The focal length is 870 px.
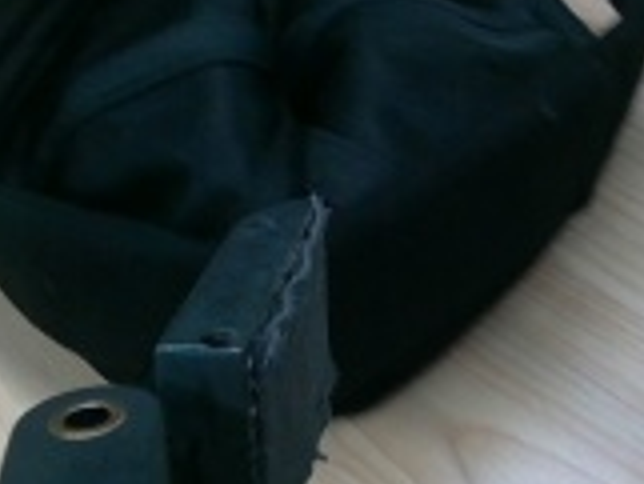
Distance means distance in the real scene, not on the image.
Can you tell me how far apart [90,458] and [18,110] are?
0.18 metres

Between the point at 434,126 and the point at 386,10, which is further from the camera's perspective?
the point at 386,10

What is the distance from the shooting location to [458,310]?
17.8 centimetres

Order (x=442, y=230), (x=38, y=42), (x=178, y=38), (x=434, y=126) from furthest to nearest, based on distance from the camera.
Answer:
1. (x=38, y=42)
2. (x=178, y=38)
3. (x=434, y=126)
4. (x=442, y=230)

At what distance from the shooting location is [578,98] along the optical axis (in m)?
0.16

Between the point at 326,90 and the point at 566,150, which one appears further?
the point at 326,90

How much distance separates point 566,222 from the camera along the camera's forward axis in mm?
194

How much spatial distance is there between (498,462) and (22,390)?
108 millimetres

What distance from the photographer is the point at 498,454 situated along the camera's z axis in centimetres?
16.8

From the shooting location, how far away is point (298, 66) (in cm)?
21.6

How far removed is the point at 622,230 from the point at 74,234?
0.381 feet

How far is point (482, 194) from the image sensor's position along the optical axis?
0.520 ft

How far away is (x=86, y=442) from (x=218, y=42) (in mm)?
151

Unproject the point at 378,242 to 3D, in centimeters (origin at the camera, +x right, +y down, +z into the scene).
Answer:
(1.0, 0.0, 14.3)

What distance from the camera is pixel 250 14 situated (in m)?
0.22

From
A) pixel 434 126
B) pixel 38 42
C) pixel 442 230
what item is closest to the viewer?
pixel 442 230

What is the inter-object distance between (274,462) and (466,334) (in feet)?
0.37

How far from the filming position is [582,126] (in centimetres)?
16.6

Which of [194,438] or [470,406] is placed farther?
[470,406]

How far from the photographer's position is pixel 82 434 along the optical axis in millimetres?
70

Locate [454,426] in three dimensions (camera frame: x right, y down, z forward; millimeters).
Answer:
(27, 37, 174)

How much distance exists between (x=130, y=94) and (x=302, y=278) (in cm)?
13.2

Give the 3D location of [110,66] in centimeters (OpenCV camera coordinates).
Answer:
(-5.0, -4.2, 21.5)
